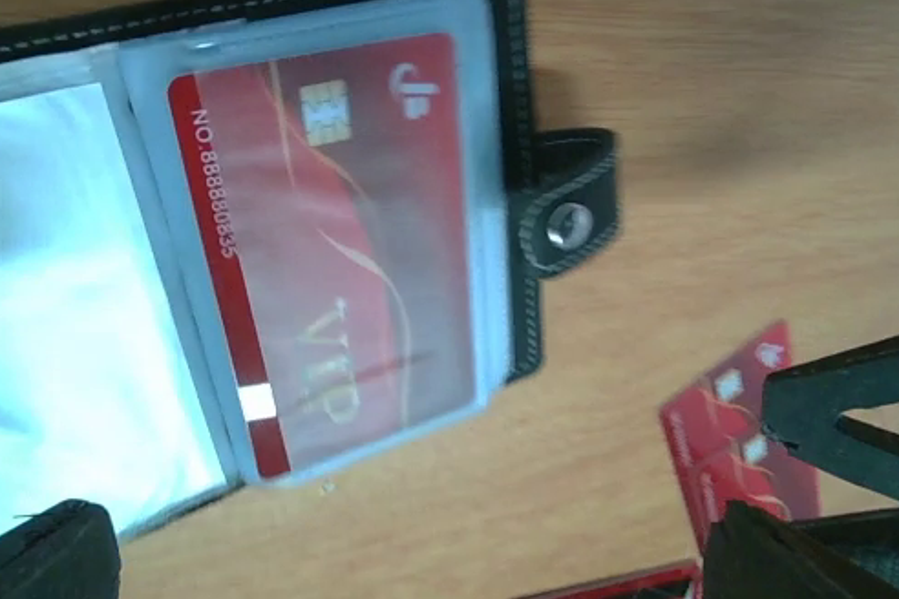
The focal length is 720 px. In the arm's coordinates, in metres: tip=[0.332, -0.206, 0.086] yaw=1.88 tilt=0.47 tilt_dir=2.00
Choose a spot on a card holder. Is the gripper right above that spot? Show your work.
Card holder: pixel (174, 251)
Spot straight below the gripper: (282, 356)
Error right in the image ≈ -0.017 m
Error up in the image ≈ 0.024 m
Image right, in the arm's axes = (cos(yaw), sin(yaw)) = (cos(1.88), sin(1.88)) = (-0.304, 0.953)
Image up, in the arm's axes = (-sin(yaw), cos(yaw)) = (-0.953, -0.304)
Move = error right · image right + error up · image up = -0.017 · (-0.304, 0.953) + 0.024 · (-0.953, -0.304) = (-0.018, -0.023) m
New position = tip + move = (0.332, -0.206) + (-0.018, -0.023) = (0.314, -0.229) m
Length of the move = √((-0.018)² + (-0.023)²) = 0.029 m
Lined up (within 0.02 m)? 0.029 ≥ 0.02, so no
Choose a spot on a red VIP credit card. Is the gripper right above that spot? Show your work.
Red VIP credit card: pixel (324, 157)
Spot straight below the gripper: (282, 356)
Error right in the image ≈ 0.011 m
Error up in the image ≈ 0.040 m
Image right, in the arm's axes = (cos(yaw), sin(yaw)) = (cos(1.88), sin(1.88)) = (-0.304, 0.953)
Image up, in the arm's axes = (-sin(yaw), cos(yaw)) = (-0.953, -0.304)
Move = error right · image right + error up · image up = 0.011 · (-0.304, 0.953) + 0.040 · (-0.953, -0.304) = (-0.041, -0.002) m
New position = tip + move = (0.332, -0.206) + (-0.041, -0.002) = (0.291, -0.208) m
Length of the move = √((-0.041)² + (-0.002)²) = 0.041 m
Lined up (within 0.02 m)? 0.041 ≥ 0.02, so no
